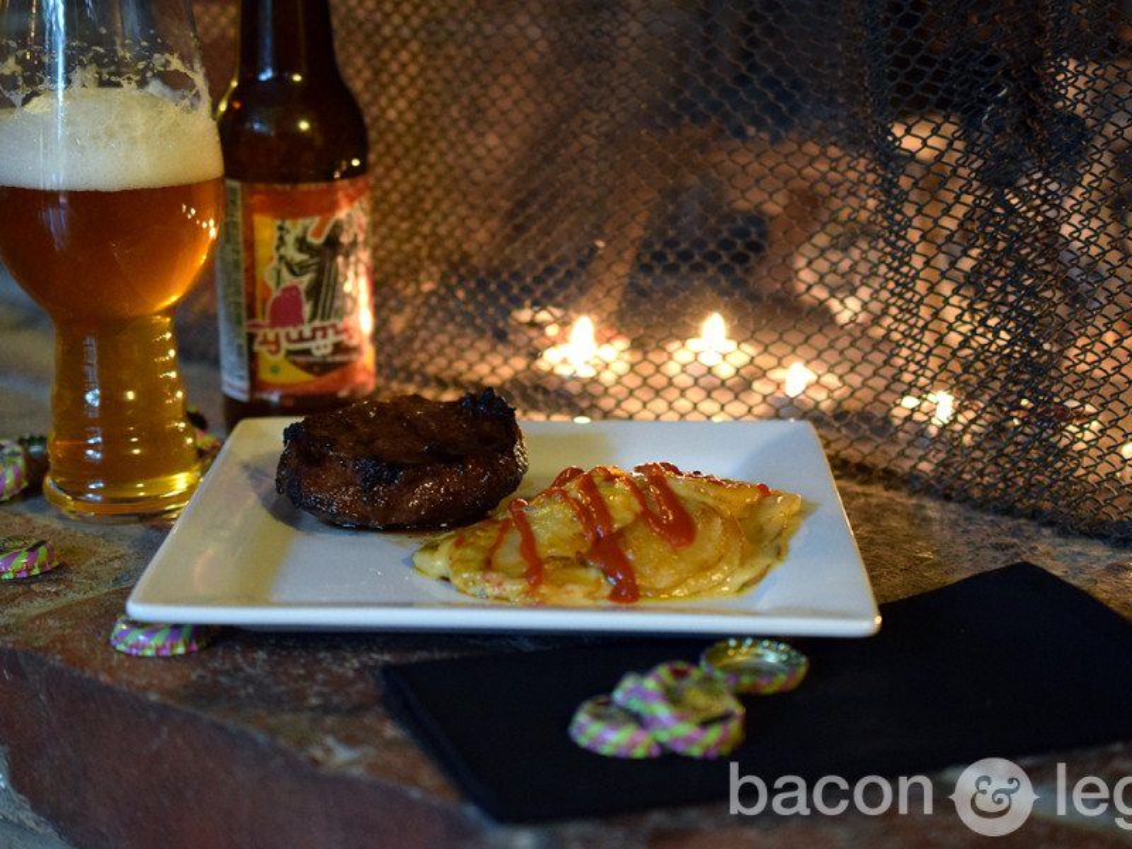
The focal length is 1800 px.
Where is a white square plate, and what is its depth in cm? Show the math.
Position in the image: (387, 593)
Endpoints: (149, 565), (851, 531)
Apparent span = √((851 - 149)² + (565 - 531)²) = 703 px
Real span ≈ 22.5 cm
Depth = focal length · real span / apparent span = 1800 · 22.5 / 703 = 57.6 cm
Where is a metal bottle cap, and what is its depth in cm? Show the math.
Position in the image: (756, 665)
Endpoints: (701, 657), (807, 671)
Apparent span = √((807 - 701)² + (671 - 657)²) = 107 px
Real span ≈ 3.1 cm
Depth = focal length · real span / apparent span = 1800 · 3.1 / 107 = 52.1 cm
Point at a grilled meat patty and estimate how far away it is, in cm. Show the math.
Position in the image: (405, 460)
Endpoints: (278, 471), (524, 449)
Apparent span = √((524 - 278)² + (471 - 449)²) = 247 px
Real span ≈ 8.4 cm
Depth = focal length · real span / apparent span = 1800 · 8.4 / 247 = 61.2 cm
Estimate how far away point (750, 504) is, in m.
0.599
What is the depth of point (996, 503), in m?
0.688
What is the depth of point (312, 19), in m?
0.719
